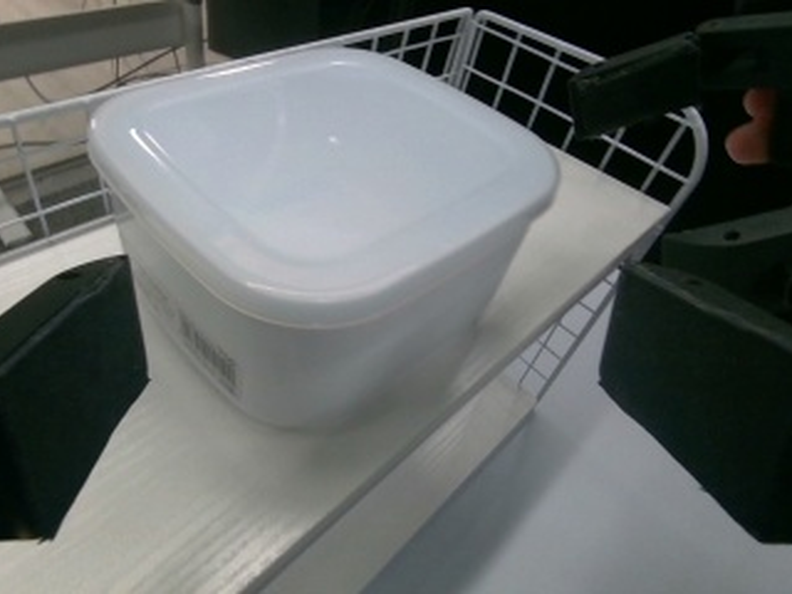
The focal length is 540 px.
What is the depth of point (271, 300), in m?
0.120
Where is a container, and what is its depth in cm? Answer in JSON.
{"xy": [330, 191], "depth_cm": 15.4}
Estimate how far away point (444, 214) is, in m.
0.147
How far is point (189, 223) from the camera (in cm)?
13.3
